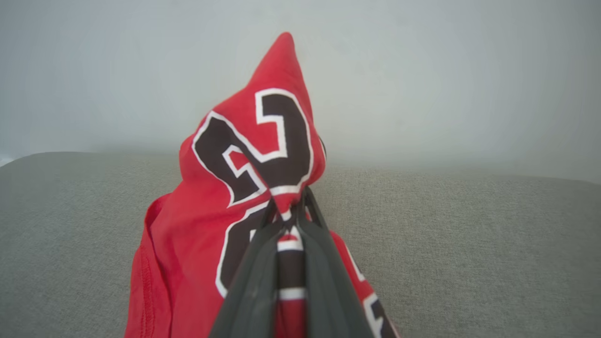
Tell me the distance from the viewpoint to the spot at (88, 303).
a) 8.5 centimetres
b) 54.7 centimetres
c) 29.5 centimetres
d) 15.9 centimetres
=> d
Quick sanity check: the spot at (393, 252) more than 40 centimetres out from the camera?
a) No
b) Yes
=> a
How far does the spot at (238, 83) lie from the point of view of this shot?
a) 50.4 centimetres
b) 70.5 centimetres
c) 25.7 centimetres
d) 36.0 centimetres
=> d
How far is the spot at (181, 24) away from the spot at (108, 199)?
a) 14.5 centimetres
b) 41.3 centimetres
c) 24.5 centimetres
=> c
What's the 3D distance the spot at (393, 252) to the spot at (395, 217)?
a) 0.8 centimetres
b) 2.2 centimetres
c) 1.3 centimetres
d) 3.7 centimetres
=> d
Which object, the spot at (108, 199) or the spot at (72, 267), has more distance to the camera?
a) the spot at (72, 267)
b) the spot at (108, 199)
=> b
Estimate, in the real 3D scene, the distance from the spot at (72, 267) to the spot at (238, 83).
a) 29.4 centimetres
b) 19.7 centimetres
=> a
